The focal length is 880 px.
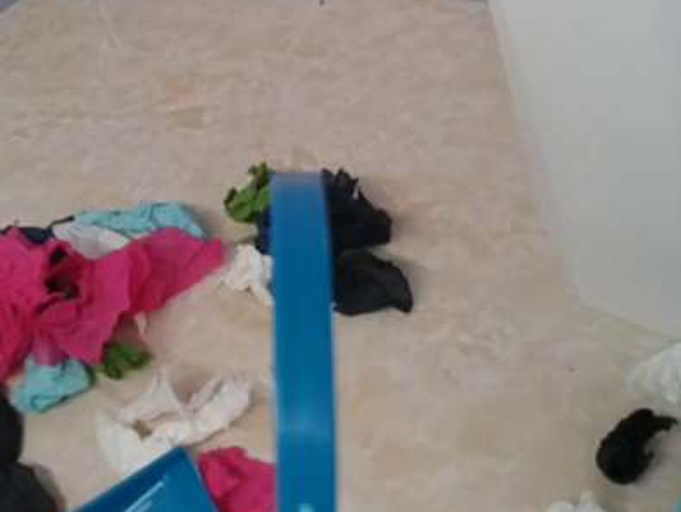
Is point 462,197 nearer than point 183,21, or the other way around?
point 462,197

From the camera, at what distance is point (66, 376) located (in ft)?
1.530

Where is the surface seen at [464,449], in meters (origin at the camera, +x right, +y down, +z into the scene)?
(0.058, 0.089, 0.402)

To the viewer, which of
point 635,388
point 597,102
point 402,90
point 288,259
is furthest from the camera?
point 402,90

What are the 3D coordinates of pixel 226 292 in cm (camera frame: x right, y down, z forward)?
(-6.5, 2.1, 50.2)

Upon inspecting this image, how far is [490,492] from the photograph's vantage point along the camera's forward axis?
1.260 feet

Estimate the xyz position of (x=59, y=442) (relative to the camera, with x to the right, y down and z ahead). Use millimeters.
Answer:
(-150, 100, 452)

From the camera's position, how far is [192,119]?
0.628 meters

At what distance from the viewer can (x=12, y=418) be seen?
18.32 inches

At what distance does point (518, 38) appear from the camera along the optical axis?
1.108 ft

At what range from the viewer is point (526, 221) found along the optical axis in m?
0.491

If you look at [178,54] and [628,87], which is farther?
[178,54]

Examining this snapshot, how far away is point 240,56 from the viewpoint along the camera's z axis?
0.676 m

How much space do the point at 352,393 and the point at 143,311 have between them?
0.136 m

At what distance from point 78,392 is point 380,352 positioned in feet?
0.548

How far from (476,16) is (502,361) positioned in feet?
1.034

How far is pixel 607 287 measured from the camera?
41.8cm

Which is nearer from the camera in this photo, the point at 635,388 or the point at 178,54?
the point at 635,388

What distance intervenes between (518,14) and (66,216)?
0.369 metres

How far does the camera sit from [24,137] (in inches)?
26.16

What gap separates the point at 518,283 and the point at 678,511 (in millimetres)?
151

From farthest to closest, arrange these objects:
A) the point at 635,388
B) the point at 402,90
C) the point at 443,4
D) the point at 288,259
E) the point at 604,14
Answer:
the point at 443,4 > the point at 402,90 > the point at 635,388 > the point at 604,14 > the point at 288,259
